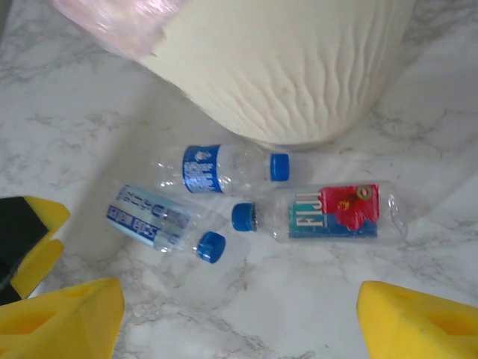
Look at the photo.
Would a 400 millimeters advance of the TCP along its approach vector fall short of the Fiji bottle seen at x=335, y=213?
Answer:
No.
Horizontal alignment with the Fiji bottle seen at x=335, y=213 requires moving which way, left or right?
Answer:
I'd say right.
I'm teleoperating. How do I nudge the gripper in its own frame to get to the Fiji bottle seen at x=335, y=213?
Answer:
The gripper should go 85 millimeters to the right, 64 millimeters down and 159 millimeters forward.
